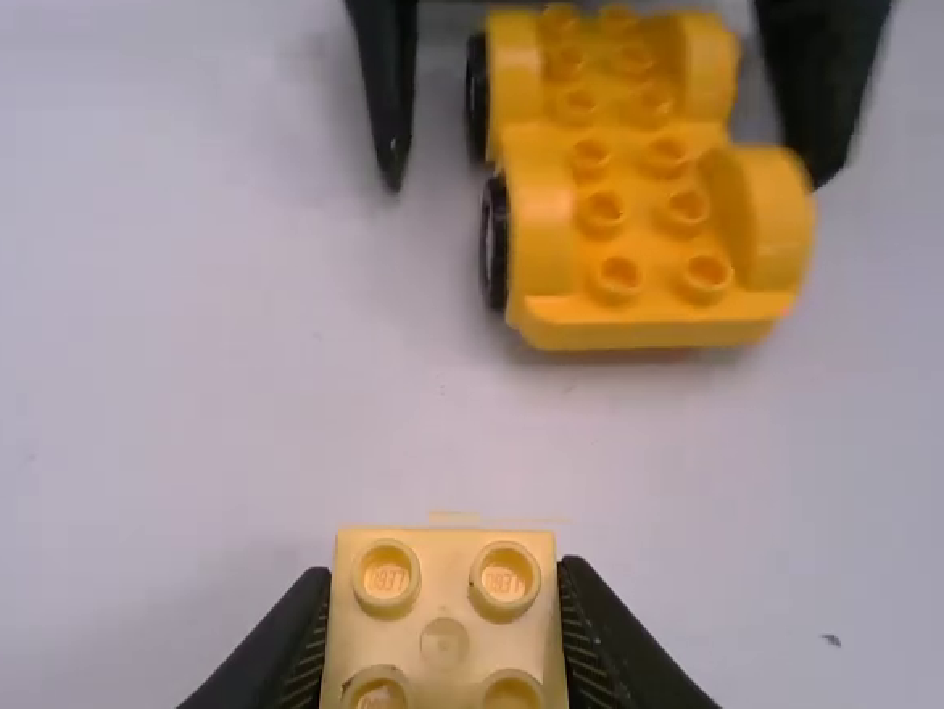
fingertip distance (the block seen at 443,642): 0.013 metres
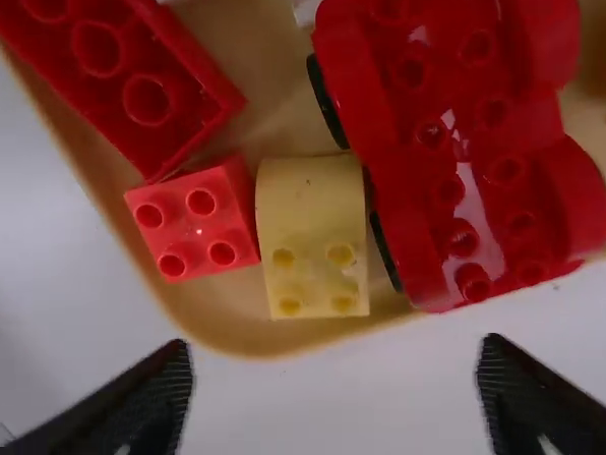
fingertip distance (the long red block seen at 123,63): 0.093 metres
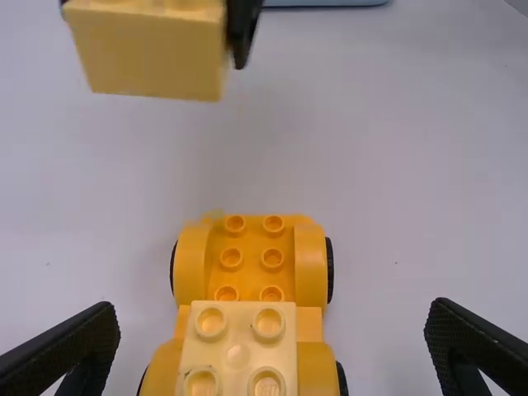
fingertip distance (the pale yellow block seen at 240,351): 0.013 metres
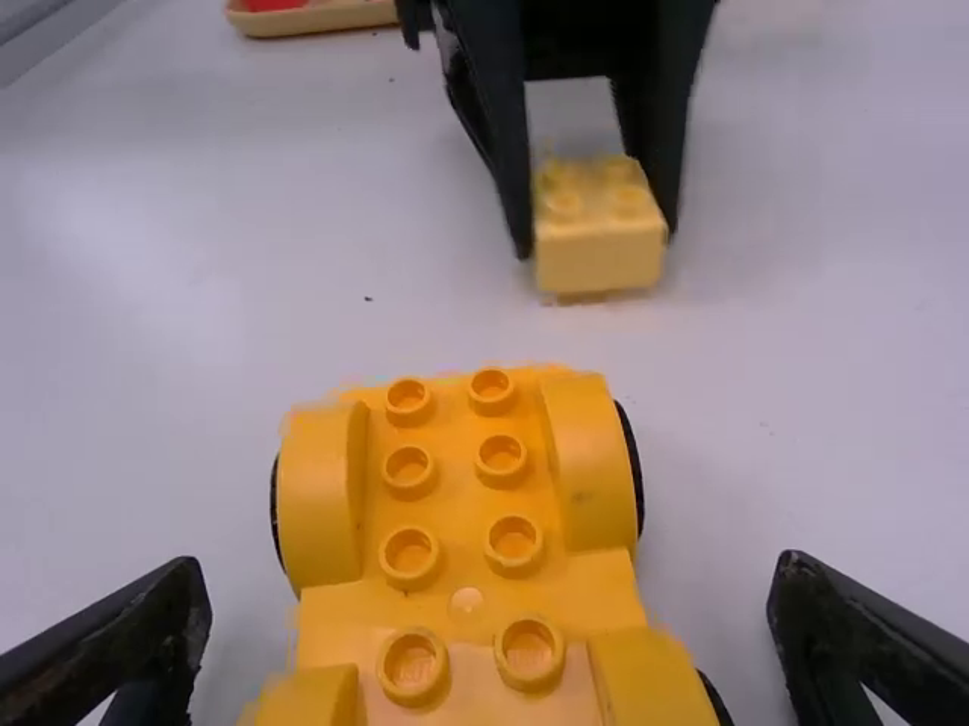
fingertip distance (the held block): 0.092 metres
